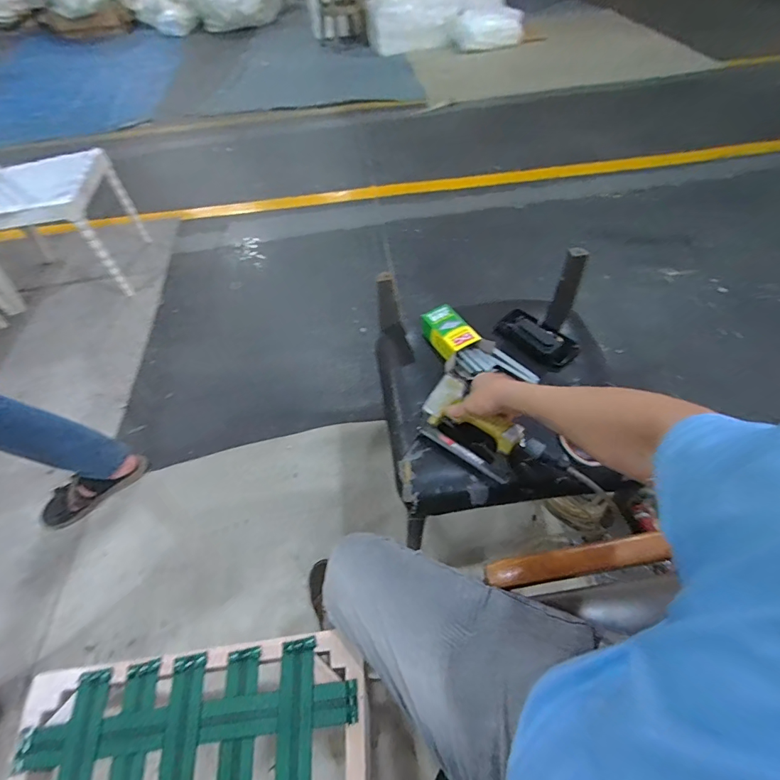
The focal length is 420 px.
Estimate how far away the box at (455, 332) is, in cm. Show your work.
Edge pixels: (435, 308), (461, 350)
True span ≈ 10.3 cm
Span in pixels = sqrt((461 - 435)^2 + (350 - 308)^2) = 49 px
Depth = focal length * true span / span in pixels = 420 * 10.3 / 49 = 88.3 cm
